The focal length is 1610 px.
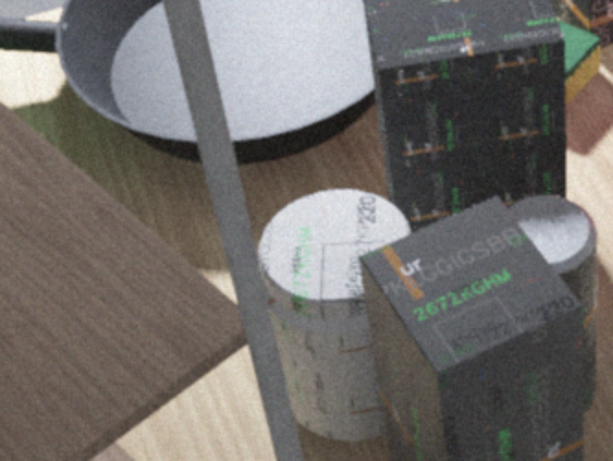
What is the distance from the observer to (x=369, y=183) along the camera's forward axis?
1004 mm

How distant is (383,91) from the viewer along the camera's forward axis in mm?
834

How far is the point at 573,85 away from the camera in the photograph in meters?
1.022

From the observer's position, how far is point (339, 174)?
3.321 ft

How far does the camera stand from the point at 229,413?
0.900m

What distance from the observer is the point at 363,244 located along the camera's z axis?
0.812 metres

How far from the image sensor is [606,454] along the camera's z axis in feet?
2.781

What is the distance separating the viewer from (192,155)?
3.347ft
